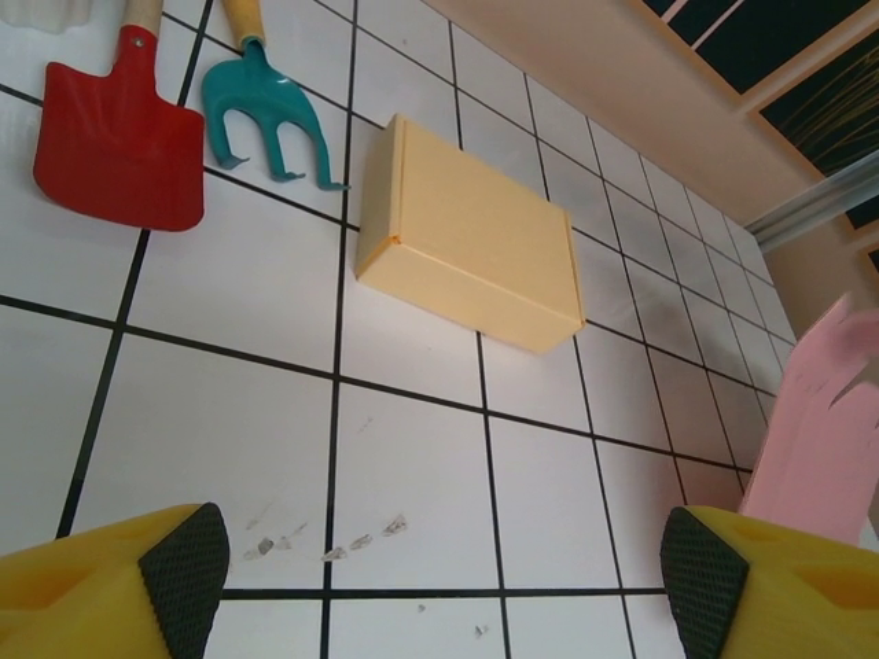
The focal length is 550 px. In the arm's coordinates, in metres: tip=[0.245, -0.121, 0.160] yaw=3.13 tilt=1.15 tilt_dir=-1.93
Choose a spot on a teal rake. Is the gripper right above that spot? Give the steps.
Teal rake: at (268, 117)
Where the gripper would land: (188, 605)
Offset right in the image ≈ -0.021 m, after correcting for the viewing angle (in raw pixels, the point is right of the landing spot)
Offset up in the image ≈ 0.254 m
Image right, in the arm's axes = (cos(yaw), sin(yaw)) = (cos(3.13), sin(3.13)) = (-1.000, 0.012)
Image up, in the arm's axes = (-sin(yaw), cos(yaw)) = (-0.012, -1.000)
Move = offset right × image right + offset up × image up = -0.021 × (-1.000, 0.012) + 0.254 × (-0.012, -1.000) = (0.018, -0.254) m
Goal = tip + move = (0.245, -0.121) + (0.018, -0.254) = (0.263, -0.375) m
Distance to move = √(0.018² + (-0.254)²) = 0.255 m
Lined up (within 0.02 m)? 0.255 ≥ 0.02, so no
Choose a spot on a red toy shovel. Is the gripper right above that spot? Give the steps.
Red toy shovel: at (117, 137)
Where the gripper would land: (188, 605)
Offset right in the image ≈ -0.082 m
Offset up in the image ≈ 0.187 m
Image right, in the arm's axes = (cos(yaw), sin(yaw)) = (cos(3.13), sin(3.13)) = (-1.000, 0.012)
Image up, in the arm's axes = (-sin(yaw), cos(yaw)) = (-0.012, -1.000)
Move = offset right × image right + offset up × image up = -0.082 × (-1.000, 0.012) + 0.187 × (-0.012, -1.000) = (0.080, -0.188) m
Goal = tip + move = (0.245, -0.121) + (0.080, -0.188) = (0.325, -0.309) m
Distance to move = √(0.080² + (-0.188)²) = 0.204 m
Lined up (within 0.02 m)? 0.204 ≥ 0.02, so no
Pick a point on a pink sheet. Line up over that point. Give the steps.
Pink sheet: at (824, 426)
Where the gripper would land: (188, 605)
Offset right in the image ≈ 0.339 m
Offset up in the image ≈ 0.118 m
Image right, in the arm's axes = (cos(yaw), sin(yaw)) = (cos(3.13), sin(3.13)) = (-1.000, 0.012)
Image up, in the arm's axes = (-sin(yaw), cos(yaw)) = (-0.012, -1.000)
Move = offset right × image right + offset up × image up = 0.339 × (-1.000, 0.012) + 0.118 × (-0.012, -1.000) = (-0.340, -0.114) m
Goal = tip + move = (0.245, -0.121) + (-0.340, -0.114) = (-0.095, -0.235) m
Distance to move = √((-0.340)² + (-0.114)²) = 0.359 m
Lined up already (within 0.02 m)? 0.359 ≥ 0.02, so no
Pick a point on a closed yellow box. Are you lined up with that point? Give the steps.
Closed yellow box: at (469, 253)
Where the gripper would land: (188, 605)
Offset right in the image ≈ 0.099 m
Offset up in the image ≈ 0.188 m
Image right, in the arm's axes = (cos(yaw), sin(yaw)) = (cos(3.13), sin(3.13)) = (-1.000, 0.012)
Image up, in the arm's axes = (-sin(yaw), cos(yaw)) = (-0.012, -1.000)
Move = offset right × image right + offset up × image up = 0.099 × (-1.000, 0.012) + 0.188 × (-0.012, -1.000) = (-0.101, -0.187) m
Goal = tip + move = (0.245, -0.121) + (-0.101, -0.187) = (0.144, -0.308) m
Distance to move = √((-0.101)² + (-0.187)²) = 0.213 m
Lined up (within 0.02 m)? 0.213 ≥ 0.02, so no
